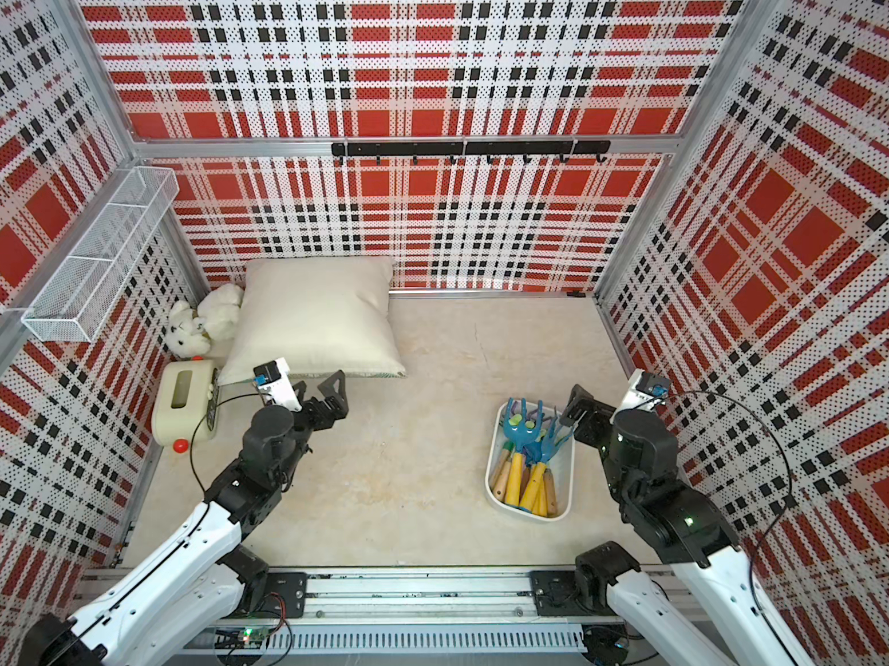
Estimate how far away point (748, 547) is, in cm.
78.2
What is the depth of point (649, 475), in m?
0.50
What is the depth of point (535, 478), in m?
0.82
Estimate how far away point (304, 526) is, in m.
0.84
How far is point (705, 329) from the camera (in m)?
0.88
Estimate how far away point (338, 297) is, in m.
1.01
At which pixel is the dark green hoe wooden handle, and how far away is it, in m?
(552, 508), 0.828 m
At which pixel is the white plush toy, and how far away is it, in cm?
(192, 331), 105.0 cm
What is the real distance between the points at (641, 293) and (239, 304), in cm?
104.5
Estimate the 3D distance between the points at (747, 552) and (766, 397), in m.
0.30
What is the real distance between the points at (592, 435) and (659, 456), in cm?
15.0
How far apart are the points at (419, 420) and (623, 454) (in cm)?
51.8
